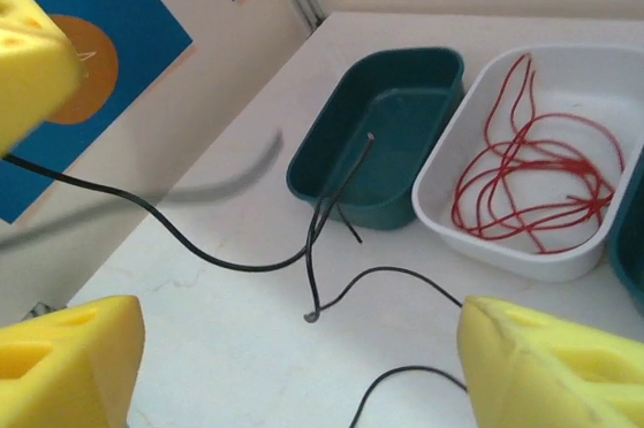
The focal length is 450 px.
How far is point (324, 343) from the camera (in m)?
0.45
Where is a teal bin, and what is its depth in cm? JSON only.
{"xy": [401, 94], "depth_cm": 62.4}
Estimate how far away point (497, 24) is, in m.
0.63
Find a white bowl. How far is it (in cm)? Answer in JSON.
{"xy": [611, 85], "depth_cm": 45.1}
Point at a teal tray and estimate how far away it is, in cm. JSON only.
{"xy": [636, 244], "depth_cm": 35.1}
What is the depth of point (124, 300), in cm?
8.7
